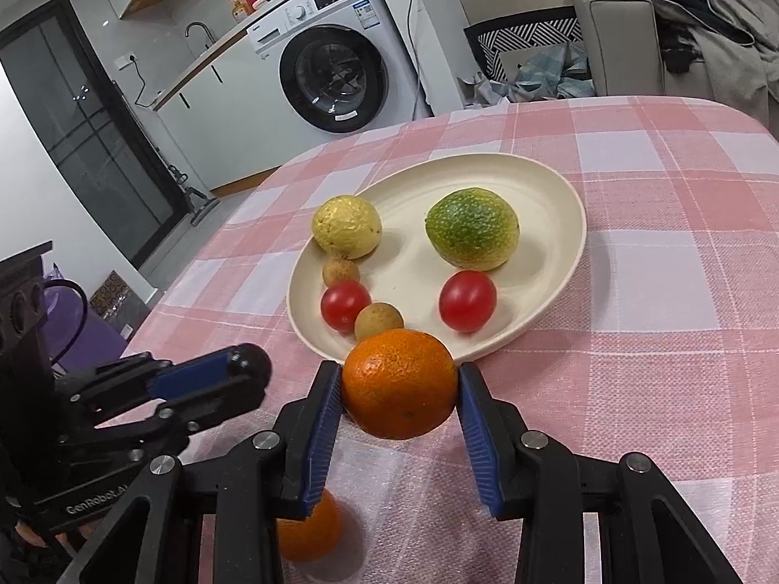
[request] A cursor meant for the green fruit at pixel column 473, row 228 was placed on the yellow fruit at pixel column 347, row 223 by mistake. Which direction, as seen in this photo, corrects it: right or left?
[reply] Right
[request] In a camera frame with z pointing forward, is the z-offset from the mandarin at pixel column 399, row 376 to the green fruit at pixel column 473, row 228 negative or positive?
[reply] Positive
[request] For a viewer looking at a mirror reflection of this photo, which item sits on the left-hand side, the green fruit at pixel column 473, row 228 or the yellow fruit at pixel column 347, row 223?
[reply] The green fruit
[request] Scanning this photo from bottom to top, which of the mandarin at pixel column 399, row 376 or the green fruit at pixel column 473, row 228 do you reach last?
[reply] The green fruit
